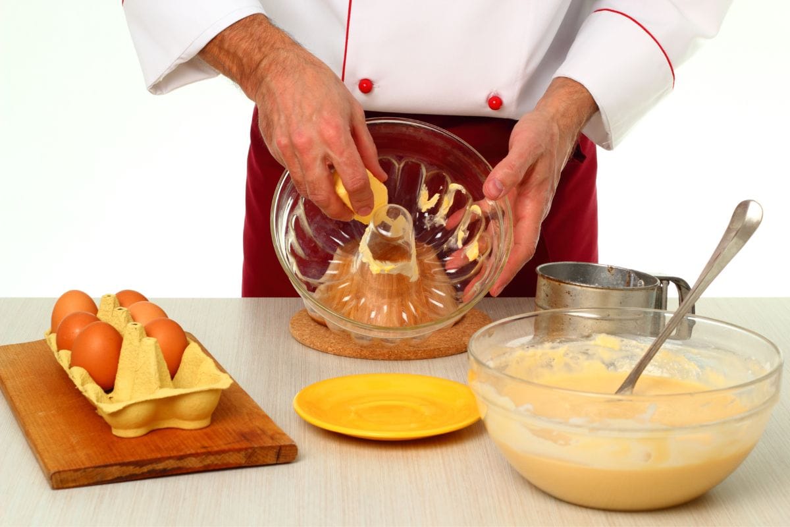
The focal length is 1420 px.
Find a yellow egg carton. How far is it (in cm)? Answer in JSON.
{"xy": [147, 381], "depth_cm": 115.5}
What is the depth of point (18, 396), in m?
1.23
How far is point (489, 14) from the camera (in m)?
1.60
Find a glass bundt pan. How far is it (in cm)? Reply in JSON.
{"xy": [399, 241], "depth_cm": 137.4}
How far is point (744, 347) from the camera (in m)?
1.14
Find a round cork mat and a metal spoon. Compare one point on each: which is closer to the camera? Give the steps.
Round cork mat: at (386, 352), depth ≈ 138.5 cm
Metal spoon: at (710, 273), depth ≈ 113.5 cm
Compare the depths: 113.5 < 138.5
Closer: metal spoon
